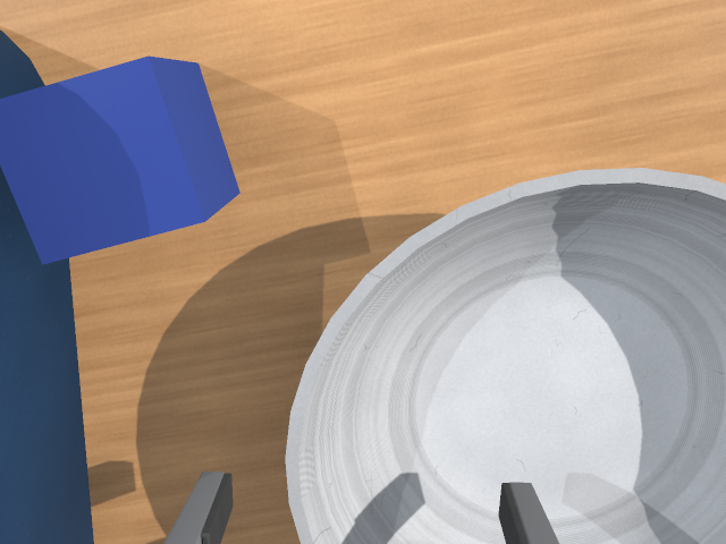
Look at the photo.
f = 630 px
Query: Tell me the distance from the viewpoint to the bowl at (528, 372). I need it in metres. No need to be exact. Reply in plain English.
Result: About 0.17 meters from the camera.
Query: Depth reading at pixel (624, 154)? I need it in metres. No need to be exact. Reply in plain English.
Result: Roughly 0.16 meters.
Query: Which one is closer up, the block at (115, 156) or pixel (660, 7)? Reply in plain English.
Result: The block at (115, 156), it seems.
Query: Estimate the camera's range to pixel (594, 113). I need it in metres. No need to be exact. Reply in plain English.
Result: Approximately 0.16 meters.
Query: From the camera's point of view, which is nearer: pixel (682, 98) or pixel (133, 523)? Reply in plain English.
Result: Going with pixel (682, 98).
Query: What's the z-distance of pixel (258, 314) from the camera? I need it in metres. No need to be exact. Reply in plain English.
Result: 0.18 meters from the camera.
